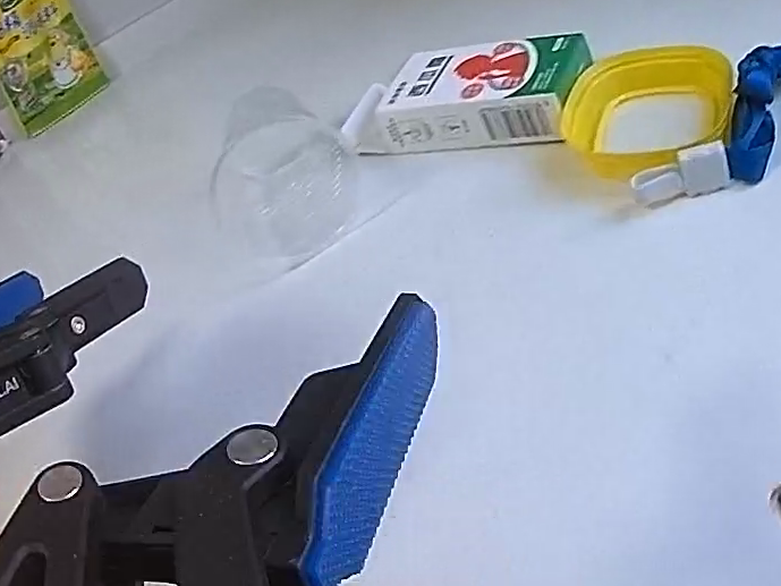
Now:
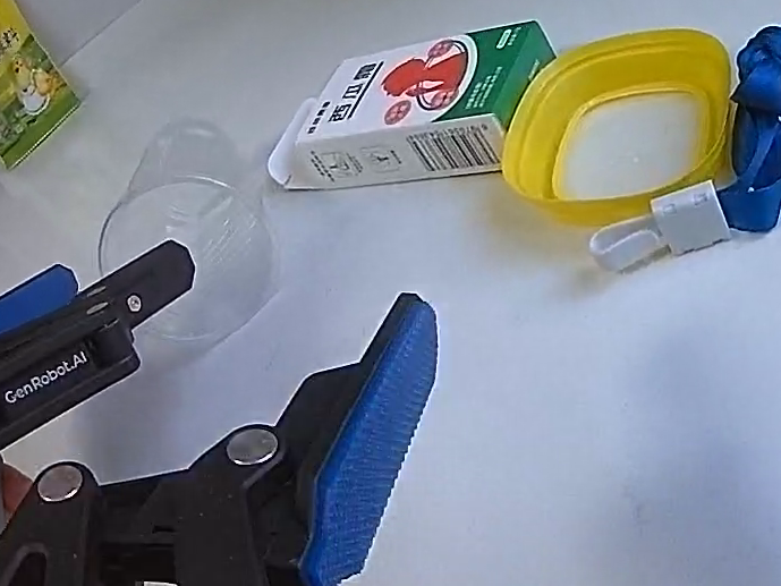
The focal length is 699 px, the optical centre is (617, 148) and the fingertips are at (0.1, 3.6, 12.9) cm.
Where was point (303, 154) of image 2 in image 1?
[380, 122]
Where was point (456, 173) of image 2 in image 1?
[514, 142]
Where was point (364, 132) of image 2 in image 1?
[442, 104]
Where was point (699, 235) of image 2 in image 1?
[709, 181]
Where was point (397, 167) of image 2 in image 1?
[464, 135]
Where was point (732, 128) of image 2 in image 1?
[733, 111]
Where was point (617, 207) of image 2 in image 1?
[649, 159]
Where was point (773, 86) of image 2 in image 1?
[765, 83]
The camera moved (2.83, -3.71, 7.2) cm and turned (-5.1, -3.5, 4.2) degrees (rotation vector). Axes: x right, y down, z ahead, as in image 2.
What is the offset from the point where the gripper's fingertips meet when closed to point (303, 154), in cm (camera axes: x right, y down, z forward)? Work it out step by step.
In image 1: (380, 122)
Lens distortion: too large to triangulate
Estimated depth ≈ 25.9 cm
Right of the camera ≈ -12.5 cm
Down from the camera ≈ 0.3 cm
From the fingertips = (right, down, depth) - fingertips = (-12.5, 0.3, 25.9) - (0.1, 3.6, 12.9) = (-12.6, -3.3, 13.0) cm
Would the fingertips close on that exact spot? no
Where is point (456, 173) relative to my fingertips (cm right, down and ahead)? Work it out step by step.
In image 1: (514, 142)
Lens distortion: small
With the camera's turn undone = (514, 142) rotated by (5.1, 3.5, -4.2) degrees = (554, 86)
Parallax in x = 554 - 456 = 98 px
Pixels from centre = 554 - 617 = -63 px
Depth = (focal length · move right - pixels from centre · move ahead) / parallax = (699 · 2.83 - (-63) · 7.2) / 98 = (1978.17 - (-453.6)) / 98 = 2431.77 / 98 = 24.8 cm
Right of the camera = (x - centre x) · depth / focal length = (456 - 617) · 24.8 / 699 = -5.7 cm
Down from the camera = (y - centre y) · depth / focal length = (173 - 148) · 24.8 / 699 = 0.9 cm
From the fingertips = (right, down, depth) - fingertips = (-5.7, 0.9, 24.8) - (0.1, 3.6, 12.9) = (-5.8, -2.7, 11.9) cm
Would the fingertips close on that exact spot? no
